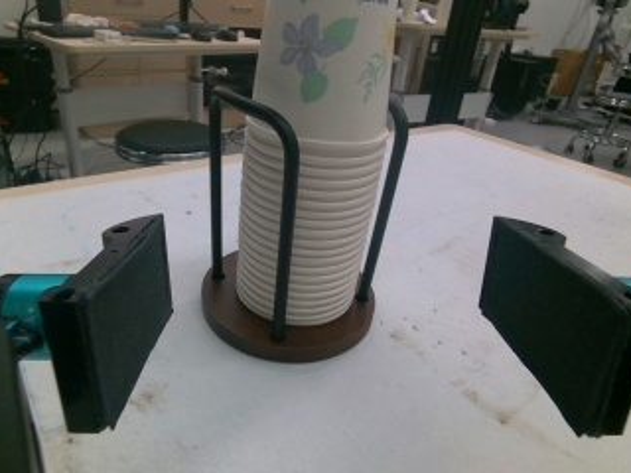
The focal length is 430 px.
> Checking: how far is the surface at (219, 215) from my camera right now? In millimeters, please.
247
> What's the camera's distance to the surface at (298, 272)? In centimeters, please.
22.0
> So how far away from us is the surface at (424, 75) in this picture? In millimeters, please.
2389
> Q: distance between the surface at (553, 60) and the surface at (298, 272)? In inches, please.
194.3
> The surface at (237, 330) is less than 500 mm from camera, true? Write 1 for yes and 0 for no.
1
